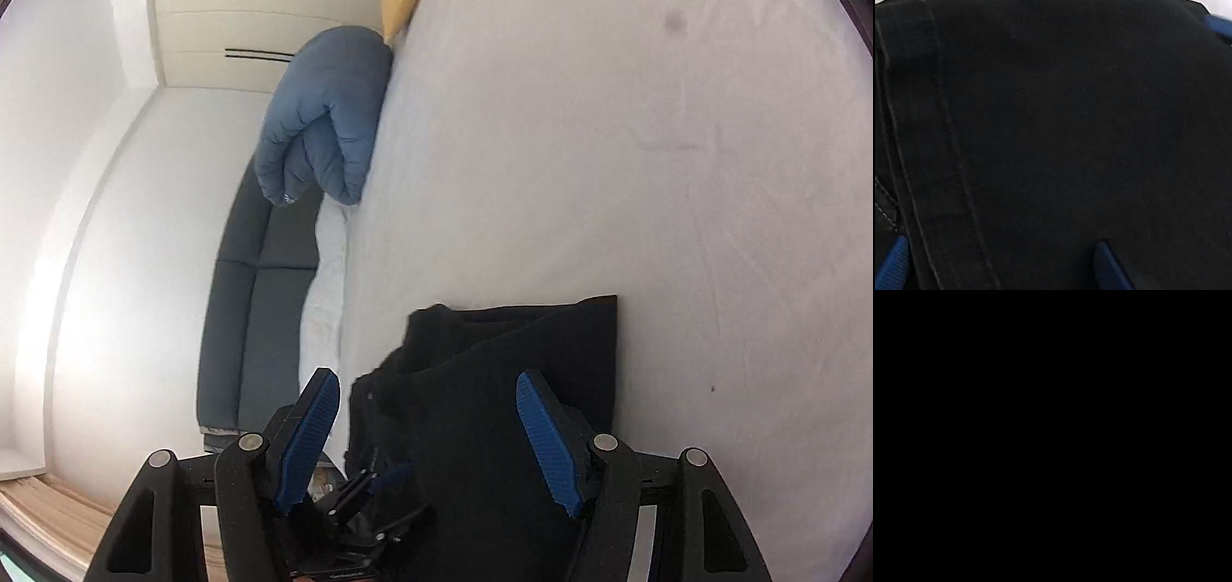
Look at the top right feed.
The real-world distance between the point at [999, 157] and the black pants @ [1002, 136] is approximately 0.9 cm.
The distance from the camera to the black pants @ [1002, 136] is 12.9 cm.
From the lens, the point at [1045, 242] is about 11.7 cm away.
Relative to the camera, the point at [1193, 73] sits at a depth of 17.1 cm.
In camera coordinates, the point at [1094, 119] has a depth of 14.3 cm.
